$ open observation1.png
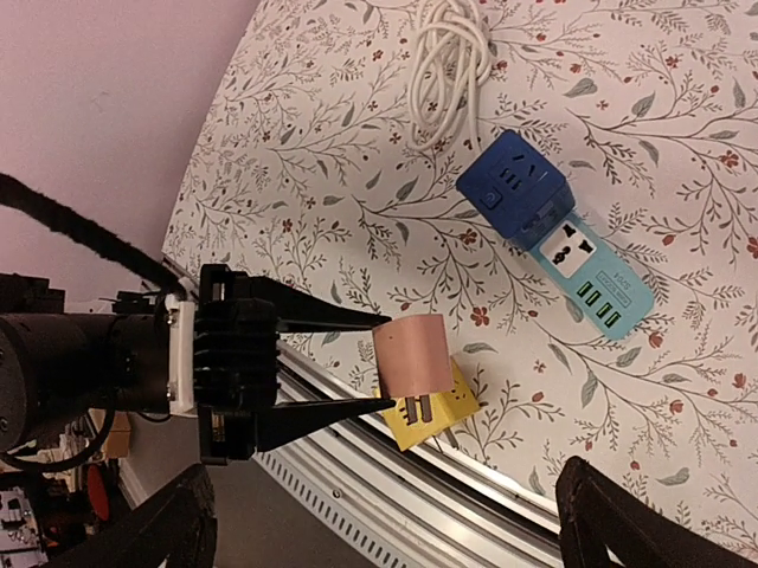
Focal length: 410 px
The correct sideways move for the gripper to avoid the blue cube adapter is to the left.
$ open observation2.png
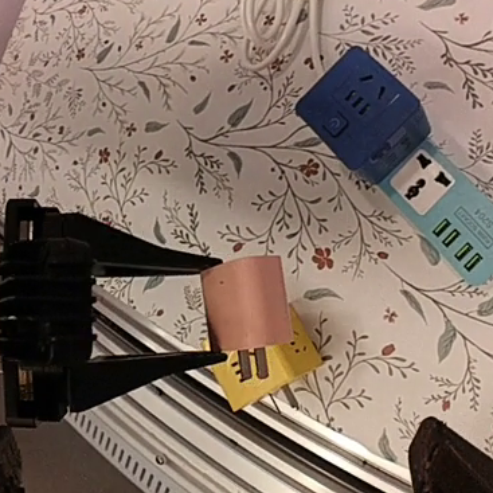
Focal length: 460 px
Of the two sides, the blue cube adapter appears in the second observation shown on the right.
